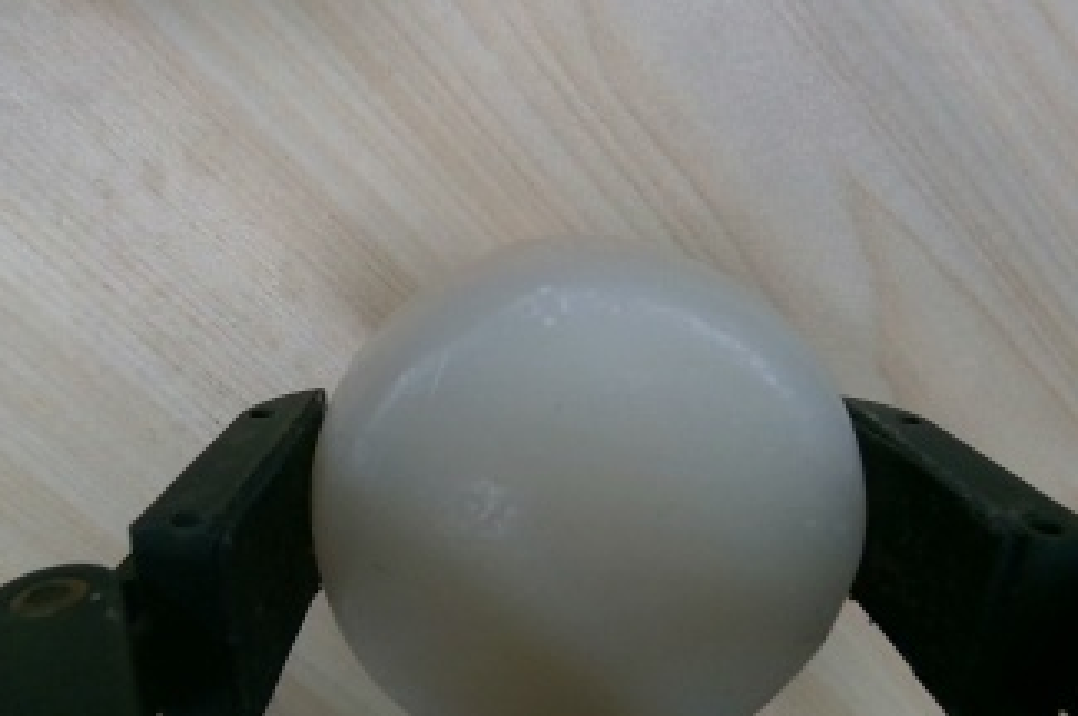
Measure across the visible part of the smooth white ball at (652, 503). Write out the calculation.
Physical size: about 6.3 cm
Edge pixels: (316, 503), (864, 503)
Size in pixels = 864 - 316 = 548 px
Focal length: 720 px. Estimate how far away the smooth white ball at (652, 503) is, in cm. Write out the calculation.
Depth = focal length * physical size / size in pixels = 720 * 6.3 / 548 = 8.3 cm
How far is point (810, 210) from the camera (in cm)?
13.2
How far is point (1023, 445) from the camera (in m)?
0.148
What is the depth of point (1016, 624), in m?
0.068
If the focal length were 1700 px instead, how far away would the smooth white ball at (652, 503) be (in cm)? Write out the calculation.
Depth = focal length * physical size / size in pixels = 1700 * 6.3 / 548 = 19.5 cm
